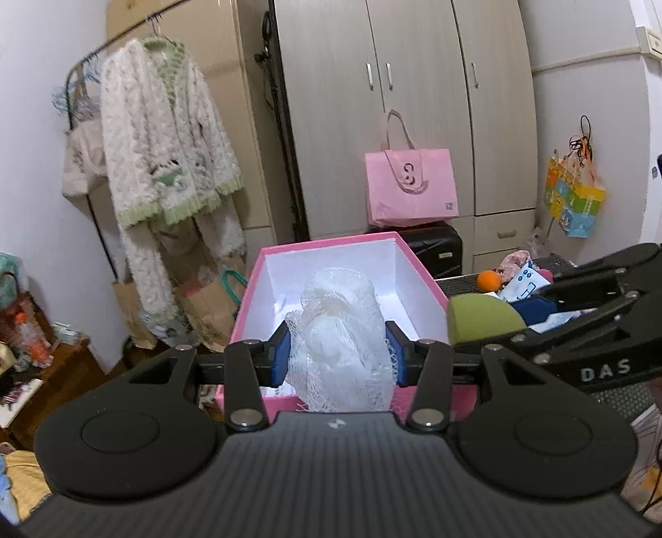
Say which is more distant from the camera: the wardrobe at [413, 103] or the open pink box at [252, 285]. Answer in a sentence. The more distant is the wardrobe.
Is the sponge at [484, 318] farther from the camera than the spot at pixel [198, 23]? Return a boolean. False
For this image, determine the depth of the spot at pixel [168, 95]. Answer in inches. Round it. Answer in a sentence. The camera is 33 in from the spot at pixel [168, 95].
Could you work out the distance between the spot at pixel [157, 192] and the open pink box at [252, 285]? Answer in inches. Round it. Answer in a sentence. I get 26 in.
Range to the spot at pixel [157, 192]? Answer in inches. Round it. Tell me briefly. About 32 in from the camera.
Along the optical axis, what's the offset from the spot at pixel [353, 263] to the spot at pixel [166, 181]? Answer in inches. Round it. Tell me briefly. Something like 14 in.
distance camera the spot at pixel [377, 125]
Answer in inches. Round it. Tell me briefly. Around 42 in.
Depth of the spot at pixel [277, 266] from the viewer? Answer in inches. Round it. Tell me briefly. Depth: 18 in.
